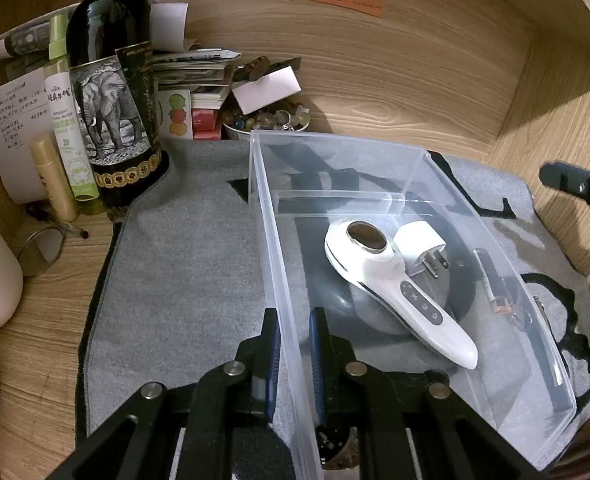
How far off is the surface at [183, 295] from whoever took this picture? Answer in mm.
Around 178 mm.

What's the depth of the surface at [136, 42] in this frame? Answer in mm.
Around 128 mm.

What's the z-distance of the surface at [109, 222] from the camera? Answer in mm.
Around 228 mm.

Depth of the surface at [246, 373] from the viewer? Answer in mm.
Around 73 mm.

Which one's nearer, the surface at [458, 92] or the surface at [372, 284]?
The surface at [372, 284].

What depth does the camera see the surface at [107, 114] at? Answer in mm.
Around 146 mm.

